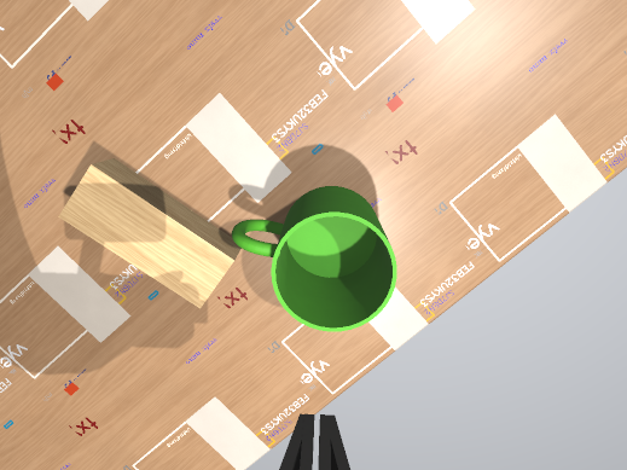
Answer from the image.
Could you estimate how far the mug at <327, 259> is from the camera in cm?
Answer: 46.1 cm
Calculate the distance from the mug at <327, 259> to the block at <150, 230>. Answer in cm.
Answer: 15.4 cm
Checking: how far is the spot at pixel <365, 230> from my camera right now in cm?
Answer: 45.4 cm
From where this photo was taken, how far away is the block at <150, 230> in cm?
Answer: 41.4 cm
